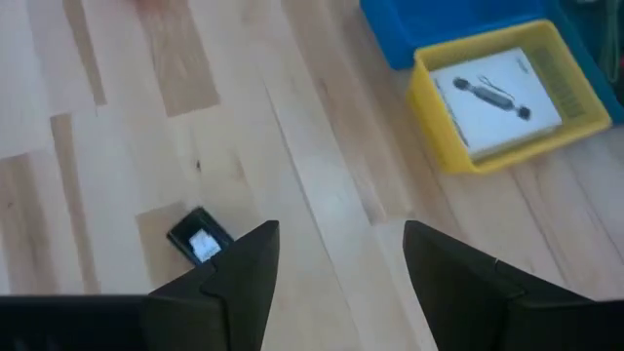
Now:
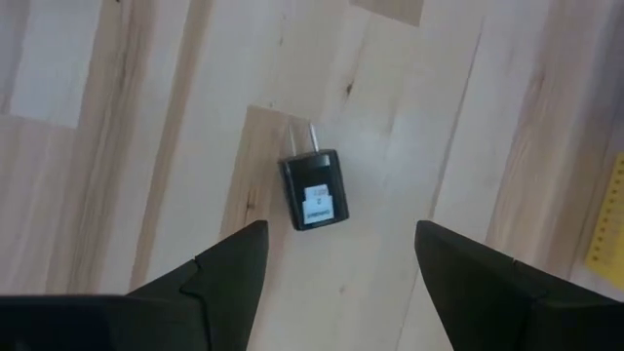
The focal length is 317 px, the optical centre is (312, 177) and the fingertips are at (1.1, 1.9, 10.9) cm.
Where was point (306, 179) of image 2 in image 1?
[187, 234]
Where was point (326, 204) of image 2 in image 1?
[210, 243]
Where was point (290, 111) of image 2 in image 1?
[165, 203]
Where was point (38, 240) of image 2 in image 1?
out of view
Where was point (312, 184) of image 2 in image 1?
[192, 235]
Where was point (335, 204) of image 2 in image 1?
[218, 240]
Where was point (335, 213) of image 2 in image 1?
[221, 245]
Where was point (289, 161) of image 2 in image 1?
[171, 230]
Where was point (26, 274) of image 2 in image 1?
out of view
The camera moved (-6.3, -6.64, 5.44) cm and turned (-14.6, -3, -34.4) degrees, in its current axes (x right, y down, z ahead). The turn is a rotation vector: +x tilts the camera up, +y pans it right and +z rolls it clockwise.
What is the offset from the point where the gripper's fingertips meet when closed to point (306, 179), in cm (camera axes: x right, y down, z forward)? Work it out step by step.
In image 1: (187, 234)
Lens distortion: small
Without the rotation = (187, 234) rotated by (14.6, 3, 34.4) degrees = (217, 82)
Disparity in y = 82 - 179 = -97 px
Pixels from centre = 82 - 177 = -95 px
Depth = (focal length * move down - pixels from centre * move ahead) / disparity = (317 * (-6.64) - (-95) * 5.44) / (-97) = (-2104.88 - (-516.8)) / (-97) = -1588.08 / (-97) = 16.4 cm
Right of the camera = (x - centre x) * depth / focal length = (306 - 312) * 16.4 / 317 = -0.3 cm
Down from the camera = (y - centre y) * depth / focal length = (179 - 177) * 16.4 / 317 = 0.1 cm
Offset = (right, down, depth) - fingertips = (-0.3, 0.1, 16.4) - (1.1, 1.9, 10.9) = (-1.4, -1.8, 5.5) cm
Between the fingers? no
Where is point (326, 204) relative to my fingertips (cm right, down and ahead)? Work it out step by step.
In image 1: (210, 243)
Lens distortion: small
Without the rotation = (210, 243) rotated by (14.6, 3, 34.4) degrees = (231, 102)
Disparity in y = 102 - 204 = -102 px
Pixels from centre = 102 - 177 = -75 px
Depth = (focal length * move down - pixels from centre * move ahead) / disparity = (317 * (-6.64) - (-75) * 5.44) / (-102) = (-2104.88 - (-408)) / (-102) = -1696.88 / (-102) = 16.6 cm
Right of the camera = (x - centre x) * depth / focal length = (326 - 312) * 16.6 / 317 = 0.7 cm
Down from the camera = (y - centre y) * depth / focal length = (204 - 177) * 16.6 / 317 = 1.4 cm
Offset = (right, down, depth) - fingertips = (0.7, 1.4, 16.6) - (1.1, 1.9, 10.9) = (-0.4, -0.5, 5.7) cm
Between the fingers? no
